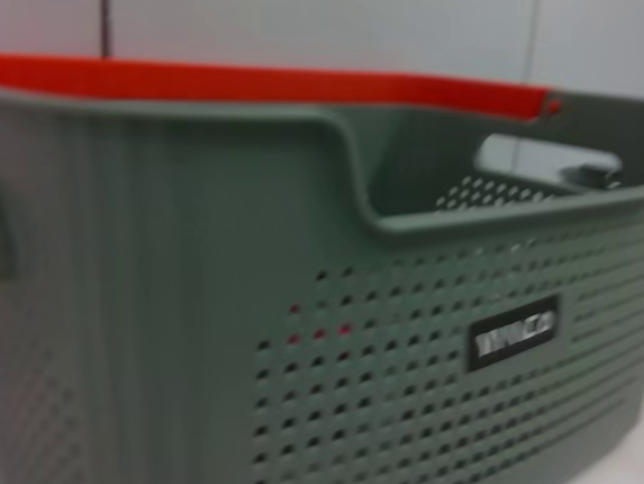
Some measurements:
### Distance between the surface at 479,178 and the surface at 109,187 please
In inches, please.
about 14.8 in

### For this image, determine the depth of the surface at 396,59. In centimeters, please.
about 55.2 cm

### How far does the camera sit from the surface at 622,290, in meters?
about 0.330 m

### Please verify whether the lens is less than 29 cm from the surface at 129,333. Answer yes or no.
yes

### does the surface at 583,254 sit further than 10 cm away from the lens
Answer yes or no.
yes

